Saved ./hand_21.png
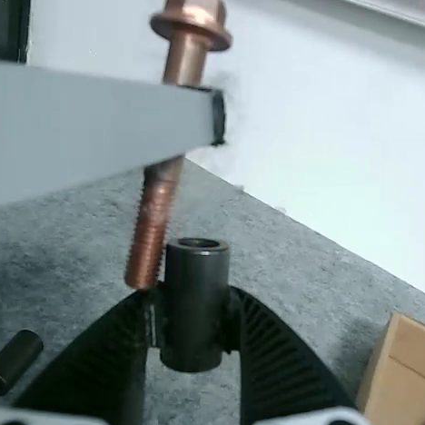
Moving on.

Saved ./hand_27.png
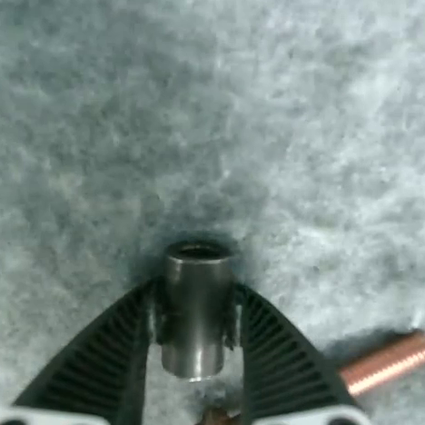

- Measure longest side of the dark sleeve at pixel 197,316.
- About 38 millimetres
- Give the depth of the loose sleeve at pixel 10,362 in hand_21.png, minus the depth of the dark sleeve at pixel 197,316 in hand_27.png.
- 119 millimetres
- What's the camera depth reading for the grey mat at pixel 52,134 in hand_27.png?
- About 111 millimetres
